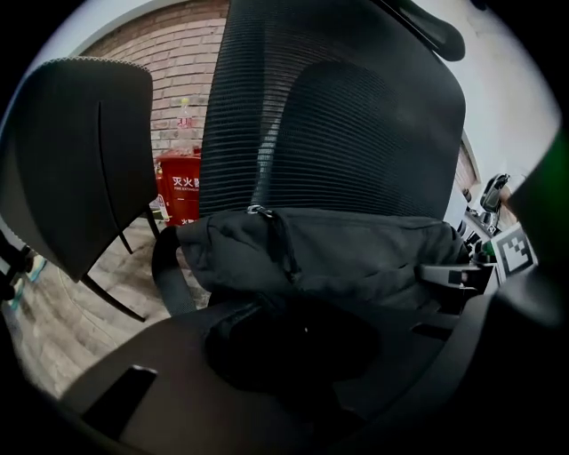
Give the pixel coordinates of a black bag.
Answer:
(330, 259)

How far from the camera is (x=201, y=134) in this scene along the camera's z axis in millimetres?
554

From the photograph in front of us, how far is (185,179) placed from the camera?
0.513 meters

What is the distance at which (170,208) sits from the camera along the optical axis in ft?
2.015

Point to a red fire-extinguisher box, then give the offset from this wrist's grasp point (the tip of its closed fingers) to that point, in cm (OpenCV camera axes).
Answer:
[180,187], offset (-50.1, -24.2, 42.3)

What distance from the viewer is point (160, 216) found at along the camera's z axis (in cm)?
77.3

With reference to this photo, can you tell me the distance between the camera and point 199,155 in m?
0.483

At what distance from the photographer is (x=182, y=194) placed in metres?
0.556

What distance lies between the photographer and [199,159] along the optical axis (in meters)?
0.473

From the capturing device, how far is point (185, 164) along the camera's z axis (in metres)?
0.472
